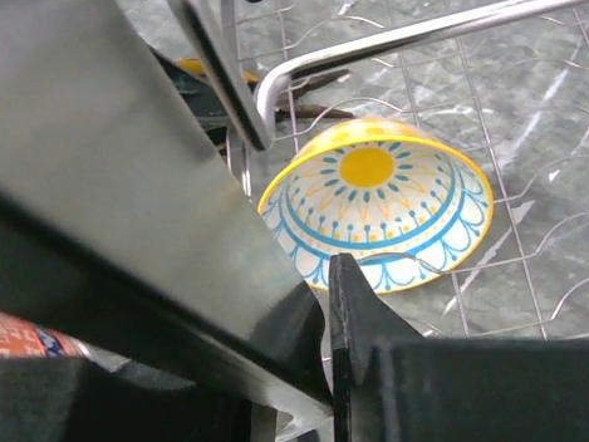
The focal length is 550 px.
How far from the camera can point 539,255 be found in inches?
13.83

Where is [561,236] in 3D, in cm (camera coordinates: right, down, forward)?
(17.8, 1.1, 35.2)

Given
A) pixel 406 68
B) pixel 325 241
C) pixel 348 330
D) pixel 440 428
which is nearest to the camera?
pixel 440 428

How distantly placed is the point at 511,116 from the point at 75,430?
407 mm

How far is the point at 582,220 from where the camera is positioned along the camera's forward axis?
13.87 inches

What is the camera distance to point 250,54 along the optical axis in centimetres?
47.2

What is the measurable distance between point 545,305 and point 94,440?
0.349 metres

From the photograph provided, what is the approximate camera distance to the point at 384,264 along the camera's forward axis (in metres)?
0.353

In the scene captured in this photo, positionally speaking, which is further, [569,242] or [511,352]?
[569,242]

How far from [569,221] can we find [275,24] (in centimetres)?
29.4

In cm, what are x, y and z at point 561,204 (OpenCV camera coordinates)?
(18.3, -1.1, 35.9)

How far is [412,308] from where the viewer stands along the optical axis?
360mm

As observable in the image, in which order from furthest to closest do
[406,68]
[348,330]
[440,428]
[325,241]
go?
[406,68] > [325,241] > [348,330] > [440,428]

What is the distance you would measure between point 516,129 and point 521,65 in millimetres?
58

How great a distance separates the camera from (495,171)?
380mm

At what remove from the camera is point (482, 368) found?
1.30 inches

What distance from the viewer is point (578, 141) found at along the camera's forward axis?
14.67 inches

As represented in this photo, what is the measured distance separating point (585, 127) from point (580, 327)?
5.67 inches

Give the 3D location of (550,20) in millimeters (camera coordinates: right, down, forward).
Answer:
(204, -159, 413)

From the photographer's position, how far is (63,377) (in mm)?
35

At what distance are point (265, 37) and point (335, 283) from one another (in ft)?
1.317

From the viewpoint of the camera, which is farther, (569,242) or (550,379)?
(569,242)

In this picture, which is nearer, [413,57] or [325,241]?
[325,241]
